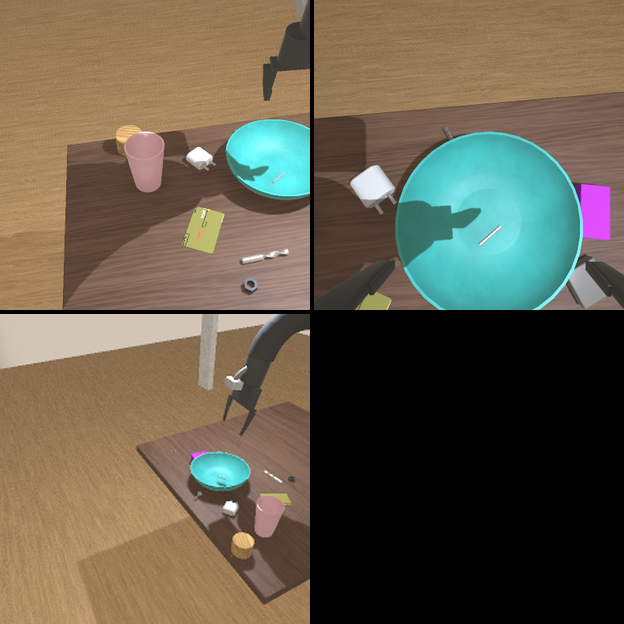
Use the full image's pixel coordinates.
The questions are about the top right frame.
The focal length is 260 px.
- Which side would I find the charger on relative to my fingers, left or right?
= left
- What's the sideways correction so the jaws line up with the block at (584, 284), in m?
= right by 0.105
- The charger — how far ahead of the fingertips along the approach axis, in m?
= 0.189
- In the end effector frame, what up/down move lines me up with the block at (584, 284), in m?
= down by 0.095
